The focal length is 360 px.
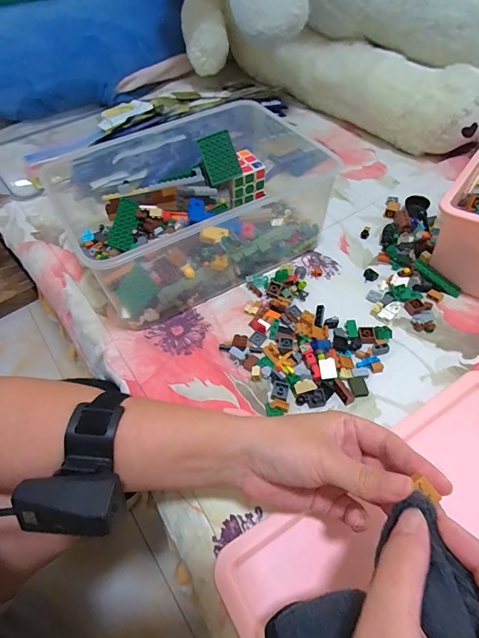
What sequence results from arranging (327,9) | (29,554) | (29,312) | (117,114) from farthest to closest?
(29,312)
(117,114)
(327,9)
(29,554)

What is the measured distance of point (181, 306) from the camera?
0.438 meters

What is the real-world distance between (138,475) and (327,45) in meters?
0.786

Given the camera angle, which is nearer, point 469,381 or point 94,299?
point 469,381

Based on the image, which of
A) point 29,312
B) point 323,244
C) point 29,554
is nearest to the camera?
point 29,554

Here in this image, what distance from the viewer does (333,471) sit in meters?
0.232

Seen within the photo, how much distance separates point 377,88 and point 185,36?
461 mm

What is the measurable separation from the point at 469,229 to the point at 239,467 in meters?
0.341

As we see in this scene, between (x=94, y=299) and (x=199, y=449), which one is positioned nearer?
(x=199, y=449)

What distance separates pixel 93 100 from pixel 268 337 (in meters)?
0.707

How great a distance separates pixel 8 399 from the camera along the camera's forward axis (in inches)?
11.26

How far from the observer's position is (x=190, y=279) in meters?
0.427

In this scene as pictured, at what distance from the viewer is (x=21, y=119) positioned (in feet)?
2.416

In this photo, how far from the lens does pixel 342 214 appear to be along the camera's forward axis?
0.542 m

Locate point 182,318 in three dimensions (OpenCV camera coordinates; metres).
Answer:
(-0.069, 0.000, 0.435)

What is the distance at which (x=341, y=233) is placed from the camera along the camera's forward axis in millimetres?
521

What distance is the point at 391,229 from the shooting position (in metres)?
0.506

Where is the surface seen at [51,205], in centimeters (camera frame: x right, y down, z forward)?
(-31.7, -19.1, 60.5)

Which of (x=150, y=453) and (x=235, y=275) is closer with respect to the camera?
(x=150, y=453)

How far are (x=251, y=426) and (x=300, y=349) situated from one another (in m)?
0.139

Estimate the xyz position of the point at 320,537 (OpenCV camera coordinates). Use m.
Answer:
(0.065, 0.175, 0.288)

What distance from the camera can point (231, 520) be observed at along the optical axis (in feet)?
0.988

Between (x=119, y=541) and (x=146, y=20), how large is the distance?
3.709 feet
